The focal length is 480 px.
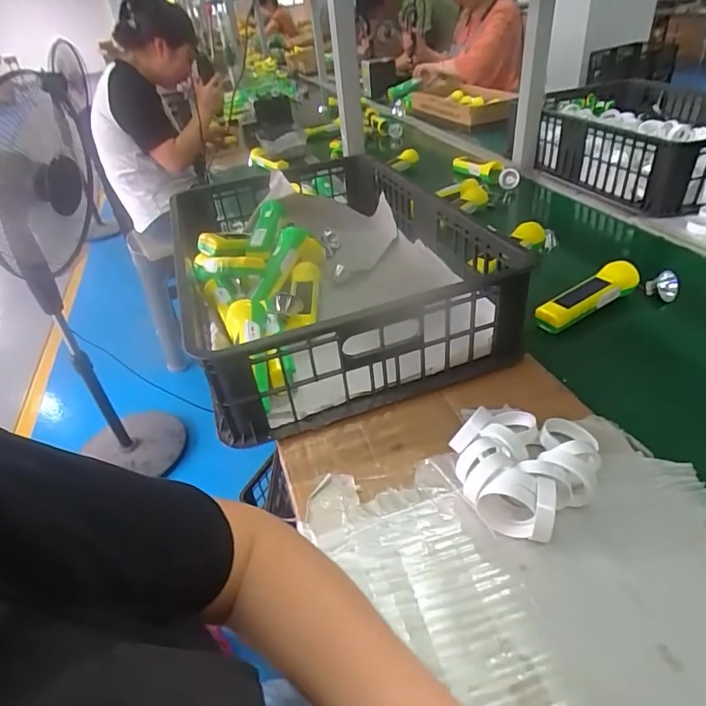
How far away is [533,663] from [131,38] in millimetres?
1813

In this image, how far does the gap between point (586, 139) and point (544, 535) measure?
96.0cm

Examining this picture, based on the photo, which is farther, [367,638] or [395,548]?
[395,548]

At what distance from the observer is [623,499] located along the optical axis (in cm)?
44.1

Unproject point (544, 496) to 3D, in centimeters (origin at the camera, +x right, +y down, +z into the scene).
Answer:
(15.8, 11.9, 39.9)

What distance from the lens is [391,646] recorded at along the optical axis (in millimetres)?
285

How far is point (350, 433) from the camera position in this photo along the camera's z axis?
54.3cm

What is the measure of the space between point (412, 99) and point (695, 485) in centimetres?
170.4

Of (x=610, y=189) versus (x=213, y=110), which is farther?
(x=213, y=110)

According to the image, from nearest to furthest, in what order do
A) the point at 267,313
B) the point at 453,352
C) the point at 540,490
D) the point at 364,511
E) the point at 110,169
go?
the point at 540,490 < the point at 364,511 < the point at 453,352 < the point at 267,313 < the point at 110,169

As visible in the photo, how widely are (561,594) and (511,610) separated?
43 millimetres

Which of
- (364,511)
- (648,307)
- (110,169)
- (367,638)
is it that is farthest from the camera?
(110,169)

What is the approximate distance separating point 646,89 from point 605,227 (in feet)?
2.229

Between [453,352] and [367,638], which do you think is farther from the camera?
[453,352]

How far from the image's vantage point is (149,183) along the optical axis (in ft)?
5.195

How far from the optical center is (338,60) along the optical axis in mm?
854

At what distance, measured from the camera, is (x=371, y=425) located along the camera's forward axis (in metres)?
0.548

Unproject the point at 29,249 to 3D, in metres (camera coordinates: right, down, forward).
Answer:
(-0.760, -0.243, 1.136)

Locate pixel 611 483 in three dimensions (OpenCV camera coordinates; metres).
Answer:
(0.242, 0.122, 0.452)

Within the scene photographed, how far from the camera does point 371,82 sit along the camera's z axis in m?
1.993

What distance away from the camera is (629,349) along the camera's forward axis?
72.6cm

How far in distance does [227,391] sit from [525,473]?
0.969ft

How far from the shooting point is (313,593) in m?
0.306
